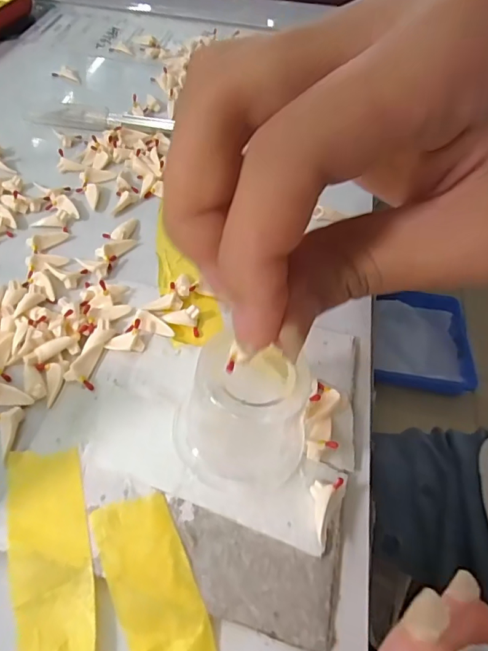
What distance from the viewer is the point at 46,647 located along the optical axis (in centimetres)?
11.3

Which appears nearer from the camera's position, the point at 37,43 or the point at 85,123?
the point at 85,123

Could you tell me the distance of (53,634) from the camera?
11.4cm

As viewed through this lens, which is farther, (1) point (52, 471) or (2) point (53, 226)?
(2) point (53, 226)

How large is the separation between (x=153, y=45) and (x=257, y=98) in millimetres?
241

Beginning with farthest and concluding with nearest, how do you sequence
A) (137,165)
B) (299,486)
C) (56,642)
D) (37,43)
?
(37,43) > (137,165) > (299,486) > (56,642)

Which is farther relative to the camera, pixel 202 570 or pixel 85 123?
pixel 85 123

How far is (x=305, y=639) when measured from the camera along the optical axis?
0.391ft

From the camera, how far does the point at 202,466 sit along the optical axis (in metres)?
0.13

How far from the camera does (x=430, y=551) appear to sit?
278mm

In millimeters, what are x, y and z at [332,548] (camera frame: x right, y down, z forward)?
(22, 57, 131)

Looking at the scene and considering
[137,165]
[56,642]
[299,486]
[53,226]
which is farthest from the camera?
[137,165]

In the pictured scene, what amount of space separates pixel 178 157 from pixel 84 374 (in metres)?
0.08

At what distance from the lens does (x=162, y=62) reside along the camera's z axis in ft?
0.89

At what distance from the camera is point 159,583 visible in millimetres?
119

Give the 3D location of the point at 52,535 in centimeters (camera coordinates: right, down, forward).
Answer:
(-5.0, 5.4, 12.2)

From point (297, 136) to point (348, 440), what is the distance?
0.313 ft

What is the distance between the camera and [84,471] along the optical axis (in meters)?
0.13

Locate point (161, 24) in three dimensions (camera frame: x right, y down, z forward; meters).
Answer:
(-0.058, -0.212, 0.304)

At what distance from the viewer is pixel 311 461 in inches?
5.52

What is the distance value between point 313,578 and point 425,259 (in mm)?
84

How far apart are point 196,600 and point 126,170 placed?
0.568ft
